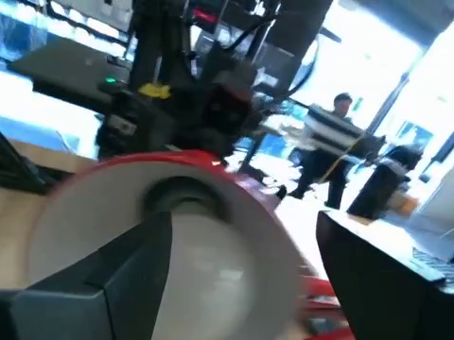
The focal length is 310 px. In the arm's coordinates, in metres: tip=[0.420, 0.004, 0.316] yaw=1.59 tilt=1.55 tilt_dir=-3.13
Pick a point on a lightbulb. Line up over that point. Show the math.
Lightbulb: at (213, 260)
Spot straight below the gripper: (189, 326)
Error right in the image: about 0.000 m
Error up in the image: about 0.017 m
Image right, in the arm's axes = (cos(yaw), sin(yaw)) = (cos(1.59), sin(1.59)) = (-0.019, 1.000)
Image up, in the arm's axes = (-sin(yaw), cos(yaw)) = (-1.000, -0.019)
Move = error right * image right + error up * image up = 0.000 * (-0.019, 1.000) + 0.017 * (-1.000, -0.019) = (-0.017, 0.000) m
New position = tip + move = (0.420, 0.004) + (-0.017, 0.000) = (0.403, 0.004) m
Length of the move = sqrt((-0.017)^2 + 0.000^2) = 0.017 m
Lined up already (within 0.02 m)? 0.017 < 0.02, so yes
